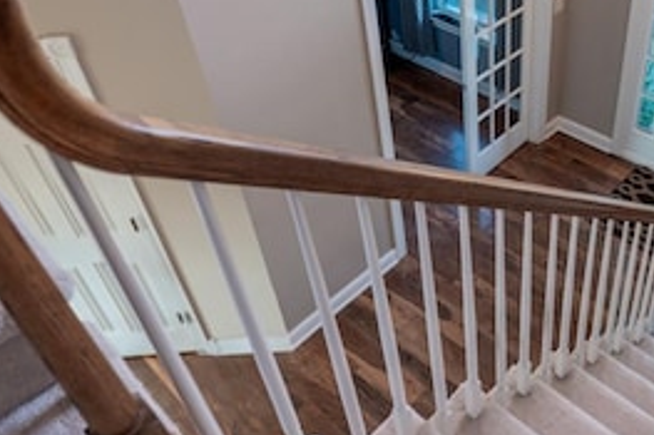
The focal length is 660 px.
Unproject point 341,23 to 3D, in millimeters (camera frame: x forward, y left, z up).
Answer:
(2927, -79, 873)

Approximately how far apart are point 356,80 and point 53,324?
97.3 inches

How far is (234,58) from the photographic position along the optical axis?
2.64 metres

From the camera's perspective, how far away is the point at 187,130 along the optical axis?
2.67ft

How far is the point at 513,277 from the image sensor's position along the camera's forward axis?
3.90 m

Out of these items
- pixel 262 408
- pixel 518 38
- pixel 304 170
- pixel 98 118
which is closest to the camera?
pixel 98 118

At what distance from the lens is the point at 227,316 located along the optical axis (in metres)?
3.63

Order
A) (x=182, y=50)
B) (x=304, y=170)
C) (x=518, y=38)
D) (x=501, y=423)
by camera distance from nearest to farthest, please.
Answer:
(x=304, y=170) → (x=501, y=423) → (x=182, y=50) → (x=518, y=38)

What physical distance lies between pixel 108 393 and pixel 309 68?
2170 millimetres

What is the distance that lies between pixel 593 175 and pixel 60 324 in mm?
4274

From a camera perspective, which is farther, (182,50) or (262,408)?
(262,408)

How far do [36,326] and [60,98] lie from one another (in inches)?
11.2

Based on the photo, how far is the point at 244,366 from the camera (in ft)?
12.2

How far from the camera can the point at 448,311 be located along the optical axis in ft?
12.3

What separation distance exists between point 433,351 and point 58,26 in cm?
194

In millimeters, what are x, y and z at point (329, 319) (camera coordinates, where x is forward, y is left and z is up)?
(1249, -19, -174)

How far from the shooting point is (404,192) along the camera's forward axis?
113cm

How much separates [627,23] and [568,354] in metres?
2.53

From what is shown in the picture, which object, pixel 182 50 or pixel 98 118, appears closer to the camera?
pixel 98 118

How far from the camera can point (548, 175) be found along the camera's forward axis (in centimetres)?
457

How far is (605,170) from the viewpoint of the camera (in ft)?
14.8

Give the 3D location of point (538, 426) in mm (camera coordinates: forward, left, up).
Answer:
(2078, -670, -641)

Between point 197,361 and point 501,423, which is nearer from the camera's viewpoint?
point 501,423
